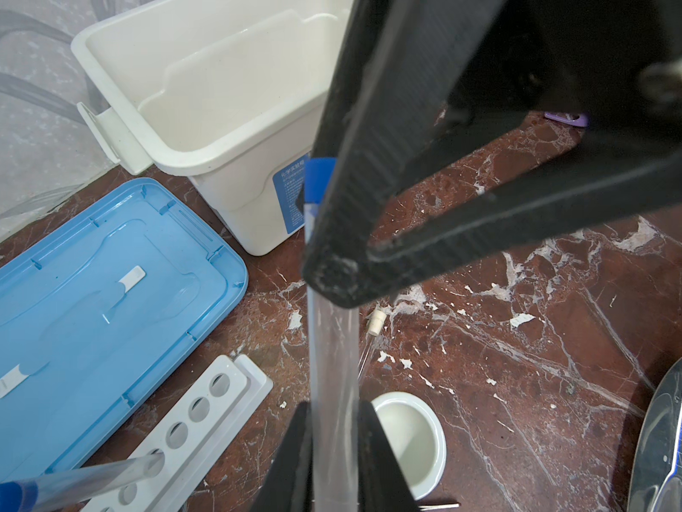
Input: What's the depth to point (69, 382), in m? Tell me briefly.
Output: Along the camera's viewing axis, point (69, 382) is 0.286 meters out.
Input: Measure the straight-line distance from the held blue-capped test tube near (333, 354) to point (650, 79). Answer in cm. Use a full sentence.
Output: The held blue-capped test tube near (333, 354) and point (650, 79) sit about 8.0 centimeters from each other.
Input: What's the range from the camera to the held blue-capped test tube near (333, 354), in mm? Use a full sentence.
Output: From where the picture was taken, the held blue-capped test tube near (333, 354) is about 81 millimeters away.
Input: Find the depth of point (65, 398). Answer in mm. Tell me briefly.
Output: In camera coordinates, point (65, 398) has a depth of 279 millimeters.
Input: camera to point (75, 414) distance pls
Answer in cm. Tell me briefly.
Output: Point (75, 414) sits 27.2 centimeters from the camera.
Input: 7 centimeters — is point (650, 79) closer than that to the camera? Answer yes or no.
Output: Yes
